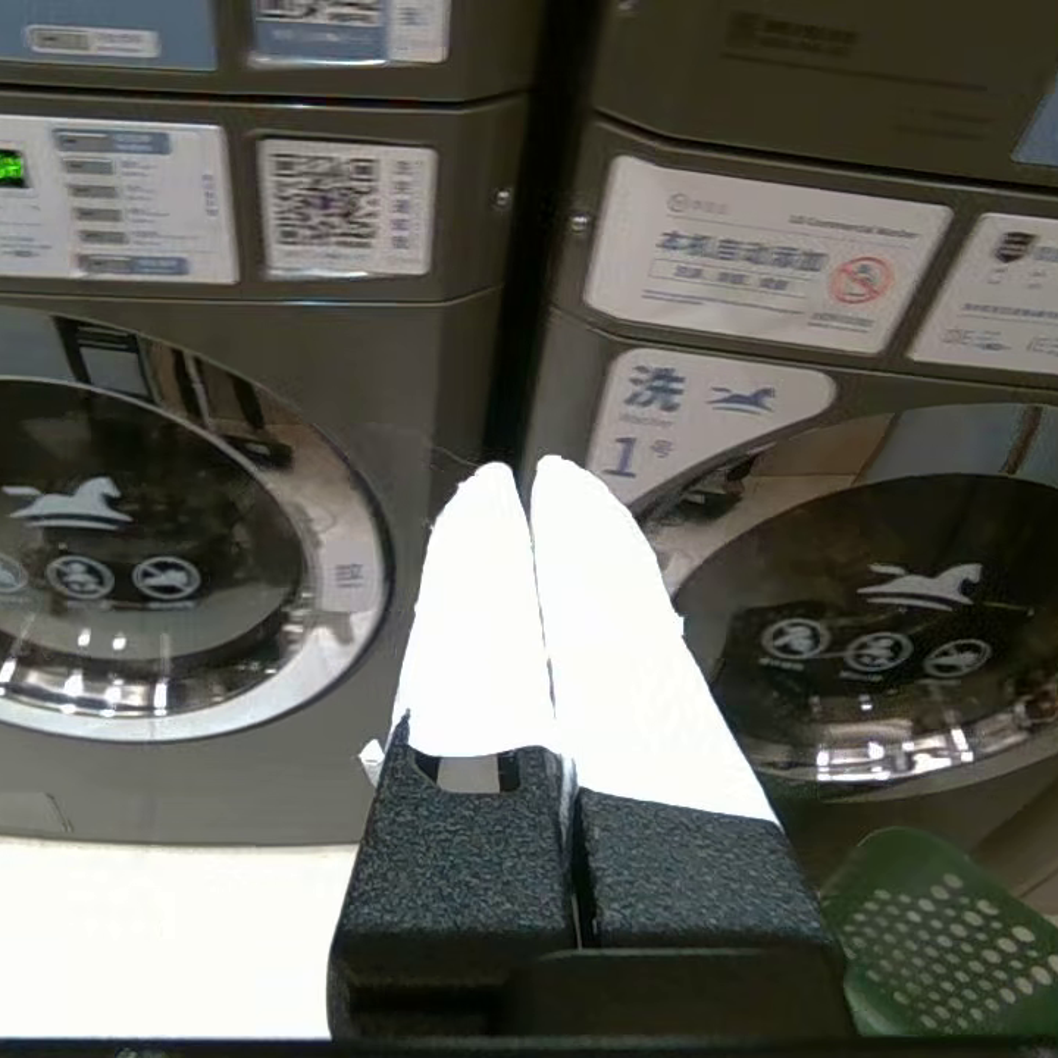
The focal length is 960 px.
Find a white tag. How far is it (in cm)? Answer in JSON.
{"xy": [773, 262], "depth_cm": 56.8}
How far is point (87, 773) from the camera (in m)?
1.071
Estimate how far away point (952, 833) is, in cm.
109.1
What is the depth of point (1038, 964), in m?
0.963
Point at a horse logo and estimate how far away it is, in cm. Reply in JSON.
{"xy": [55, 512], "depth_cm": 77.9}
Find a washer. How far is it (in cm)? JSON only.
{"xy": [41, 401], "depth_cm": 69.3}
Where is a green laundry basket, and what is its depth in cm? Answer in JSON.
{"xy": [969, 967], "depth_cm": 102.9}
